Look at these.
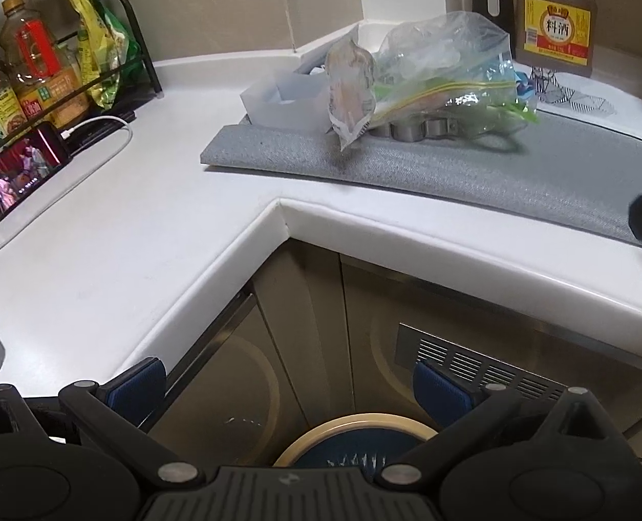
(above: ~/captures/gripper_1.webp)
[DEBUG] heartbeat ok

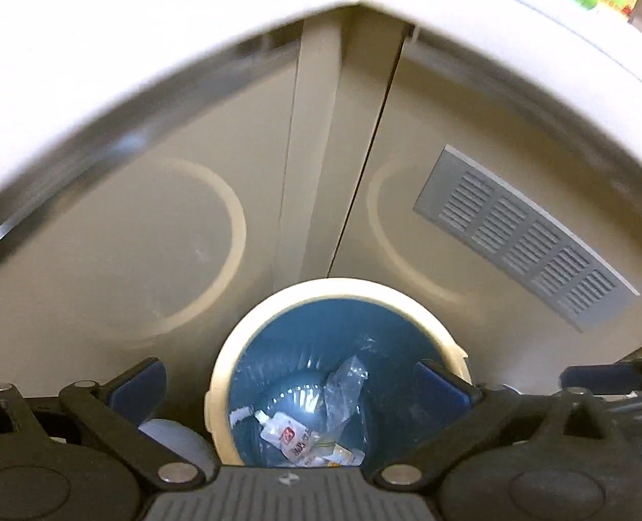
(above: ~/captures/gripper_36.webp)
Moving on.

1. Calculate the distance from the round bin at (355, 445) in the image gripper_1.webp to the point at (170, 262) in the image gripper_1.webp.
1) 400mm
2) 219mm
1
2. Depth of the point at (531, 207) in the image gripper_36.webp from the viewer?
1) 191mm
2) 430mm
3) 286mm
3
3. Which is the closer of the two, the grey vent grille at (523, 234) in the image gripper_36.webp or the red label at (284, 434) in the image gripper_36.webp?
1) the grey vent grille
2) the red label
1
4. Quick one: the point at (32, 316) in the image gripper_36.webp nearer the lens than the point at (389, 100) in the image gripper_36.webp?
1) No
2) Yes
2
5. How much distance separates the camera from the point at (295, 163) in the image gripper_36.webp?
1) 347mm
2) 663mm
1
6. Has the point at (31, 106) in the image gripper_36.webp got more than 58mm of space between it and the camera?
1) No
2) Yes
2
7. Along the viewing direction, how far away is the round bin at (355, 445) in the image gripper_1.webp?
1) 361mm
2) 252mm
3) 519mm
3
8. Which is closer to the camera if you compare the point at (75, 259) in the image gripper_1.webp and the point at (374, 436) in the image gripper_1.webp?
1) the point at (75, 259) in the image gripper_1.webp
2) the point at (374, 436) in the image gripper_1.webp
1
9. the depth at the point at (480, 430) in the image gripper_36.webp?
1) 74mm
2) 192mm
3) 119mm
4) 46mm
1
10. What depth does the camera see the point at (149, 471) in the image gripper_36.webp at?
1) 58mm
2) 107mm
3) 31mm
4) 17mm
1
